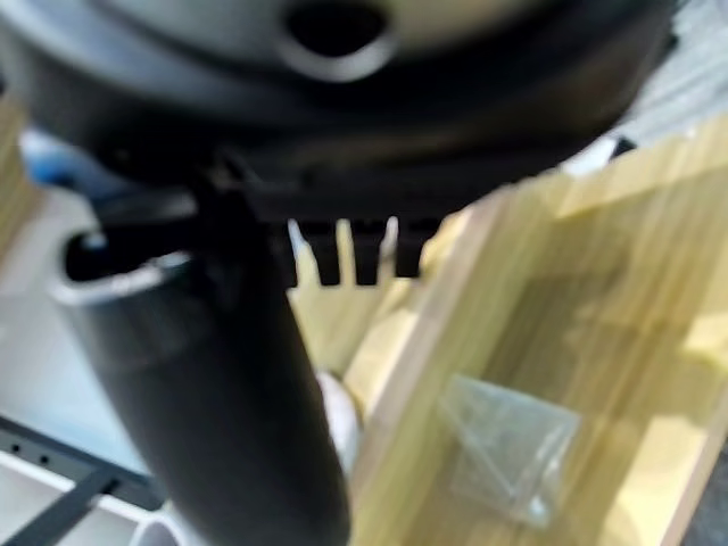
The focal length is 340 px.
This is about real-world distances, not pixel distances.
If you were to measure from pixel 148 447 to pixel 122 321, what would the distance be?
0.079 ft

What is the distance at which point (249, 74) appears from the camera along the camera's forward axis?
1.68 inches

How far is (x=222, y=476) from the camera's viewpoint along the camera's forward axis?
0.062 metres

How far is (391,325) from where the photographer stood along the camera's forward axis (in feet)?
0.549

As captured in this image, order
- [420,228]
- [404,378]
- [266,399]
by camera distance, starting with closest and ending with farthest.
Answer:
[266,399], [420,228], [404,378]

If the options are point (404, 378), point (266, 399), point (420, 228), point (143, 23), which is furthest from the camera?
point (404, 378)

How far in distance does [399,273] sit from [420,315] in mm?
32

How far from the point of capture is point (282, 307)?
2.45 inches

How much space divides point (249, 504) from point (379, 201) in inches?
2.49

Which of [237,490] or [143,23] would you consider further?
[237,490]

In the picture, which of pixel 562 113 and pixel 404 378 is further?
pixel 404 378

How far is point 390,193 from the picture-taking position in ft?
0.203

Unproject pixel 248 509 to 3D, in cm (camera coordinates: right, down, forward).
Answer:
(-2.2, 4.4, 6.7)

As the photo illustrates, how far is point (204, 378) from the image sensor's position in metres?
0.054

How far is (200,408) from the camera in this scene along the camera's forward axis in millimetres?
55

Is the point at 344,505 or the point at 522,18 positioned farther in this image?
the point at 344,505

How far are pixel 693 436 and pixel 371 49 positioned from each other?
0.829 ft

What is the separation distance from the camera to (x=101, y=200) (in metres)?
0.052

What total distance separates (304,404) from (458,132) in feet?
0.179

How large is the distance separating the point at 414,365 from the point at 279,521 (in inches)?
3.96

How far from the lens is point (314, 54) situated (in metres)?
0.042

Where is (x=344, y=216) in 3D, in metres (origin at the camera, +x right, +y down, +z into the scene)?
(-0.004, -0.014, 0.069)

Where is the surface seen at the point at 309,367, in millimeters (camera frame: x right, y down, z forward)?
(-11, 17, 70)
